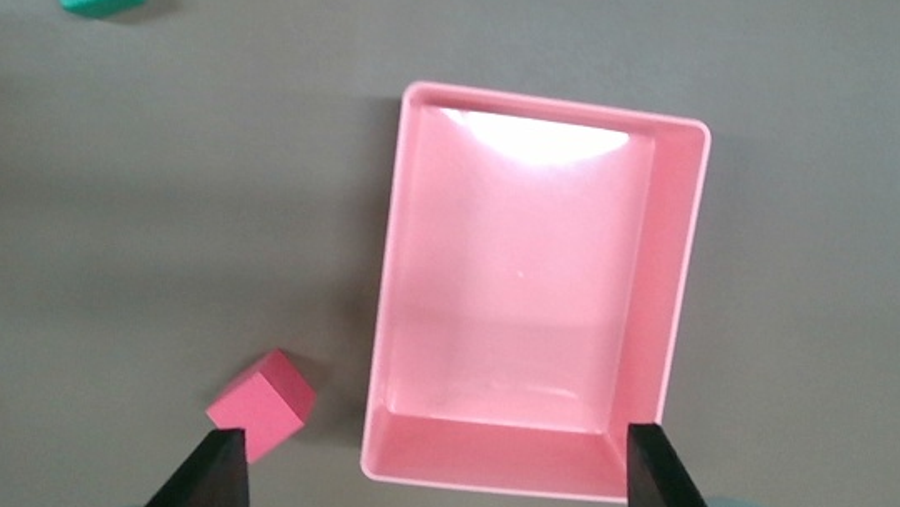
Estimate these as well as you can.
[request] How far forward of the tool tip is the pink-red cube, along the tool axis?
[reply] 37.0 cm
[request] Suppose you drive the end effector forward by 80 cm. Would you still come up short of the pink bin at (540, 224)?
[reply] no
[request] Tell me which way, left or right, the TCP should go for the pink bin.
[reply] right
[request] lateral offset of the pink-red cube from the end effector's fingertips.
[reply] 16.7 cm left
